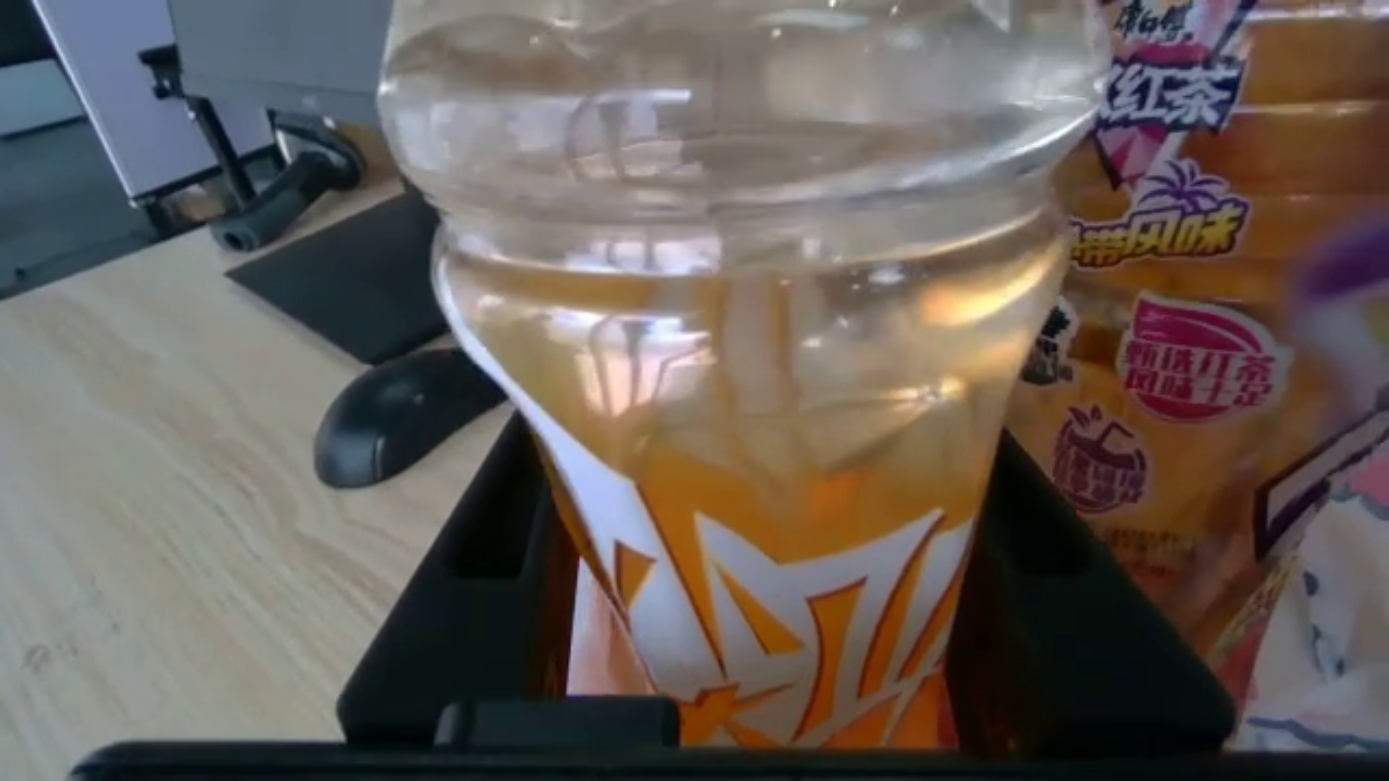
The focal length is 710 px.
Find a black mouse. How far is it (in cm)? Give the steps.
Position in the image: (402, 408)
Endpoints: (367, 374), (425, 455)
Span in pixels = √((425 − 367)² + (455 − 374)²) = 100 px
Real span ≈ 4.4 cm
Distance = focal length × real span ÷ span in pixels = 710 × 4.4 ÷ 100 = 31.2 cm
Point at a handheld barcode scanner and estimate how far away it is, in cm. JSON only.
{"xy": [1088, 697], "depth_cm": 6.5}
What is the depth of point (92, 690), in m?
0.237
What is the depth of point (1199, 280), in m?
0.083
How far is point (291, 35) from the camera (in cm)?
40.5
